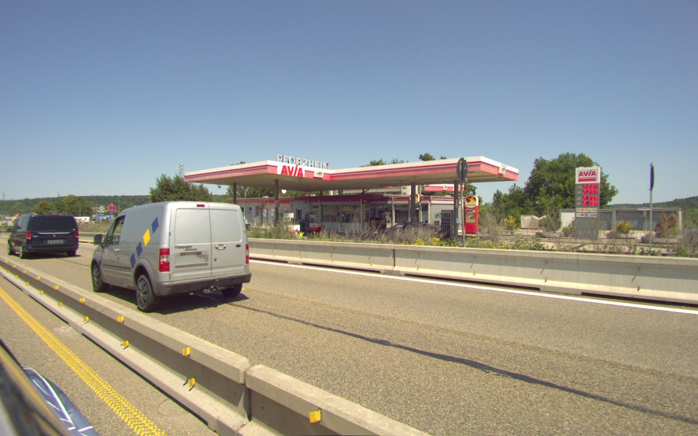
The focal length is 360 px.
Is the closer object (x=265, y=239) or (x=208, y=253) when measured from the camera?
(x=208, y=253)

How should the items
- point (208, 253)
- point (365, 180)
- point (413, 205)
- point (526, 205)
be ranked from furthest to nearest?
1. point (526, 205)
2. point (413, 205)
3. point (365, 180)
4. point (208, 253)

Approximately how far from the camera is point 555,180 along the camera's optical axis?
2115 inches

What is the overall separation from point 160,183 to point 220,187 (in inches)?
1228

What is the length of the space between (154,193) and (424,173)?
161 ft

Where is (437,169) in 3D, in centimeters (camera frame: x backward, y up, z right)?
(-2283, 290, 590)

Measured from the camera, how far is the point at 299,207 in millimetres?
43113

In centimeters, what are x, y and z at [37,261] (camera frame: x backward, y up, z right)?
(-1457, -176, -1228)

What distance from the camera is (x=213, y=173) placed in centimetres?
2904

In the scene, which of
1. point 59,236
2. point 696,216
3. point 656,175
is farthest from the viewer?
point 59,236

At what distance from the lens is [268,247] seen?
6.04 metres

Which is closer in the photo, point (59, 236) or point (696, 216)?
point (696, 216)

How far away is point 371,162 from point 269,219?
2668 inches

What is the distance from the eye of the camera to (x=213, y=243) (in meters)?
5.35

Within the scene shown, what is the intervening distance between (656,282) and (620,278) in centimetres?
51

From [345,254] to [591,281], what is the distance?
6.23 meters

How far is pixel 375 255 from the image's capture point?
10.3m

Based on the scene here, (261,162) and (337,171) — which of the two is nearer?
(261,162)

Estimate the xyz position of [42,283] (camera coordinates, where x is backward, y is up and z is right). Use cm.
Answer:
(-681, -122, -566)

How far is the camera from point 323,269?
11.0 metres

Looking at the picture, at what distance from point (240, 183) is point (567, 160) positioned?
46524mm

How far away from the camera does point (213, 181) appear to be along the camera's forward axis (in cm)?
3062

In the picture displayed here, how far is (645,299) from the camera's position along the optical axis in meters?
6.57
